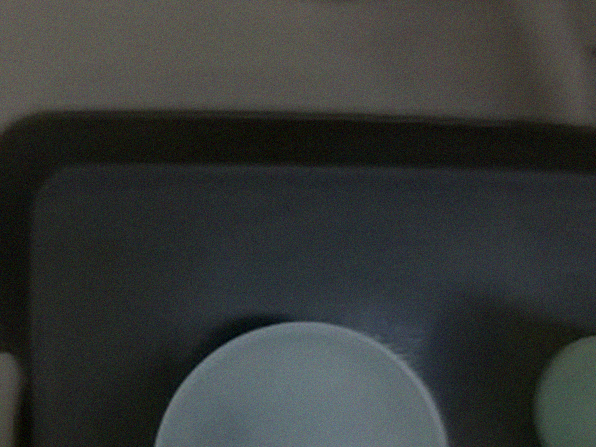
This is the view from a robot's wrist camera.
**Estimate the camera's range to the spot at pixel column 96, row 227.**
349 mm

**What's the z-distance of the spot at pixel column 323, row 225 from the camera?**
377 mm

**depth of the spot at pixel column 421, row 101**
400 mm

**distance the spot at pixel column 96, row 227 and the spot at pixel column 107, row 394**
74 mm

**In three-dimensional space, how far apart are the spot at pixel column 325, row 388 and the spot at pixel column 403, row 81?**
157 mm

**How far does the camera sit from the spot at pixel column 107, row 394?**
341 mm

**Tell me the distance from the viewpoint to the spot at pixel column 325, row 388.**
350 mm

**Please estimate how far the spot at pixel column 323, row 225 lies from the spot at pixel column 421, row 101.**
83 mm

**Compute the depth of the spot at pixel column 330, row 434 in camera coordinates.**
347 mm

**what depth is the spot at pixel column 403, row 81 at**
400 mm

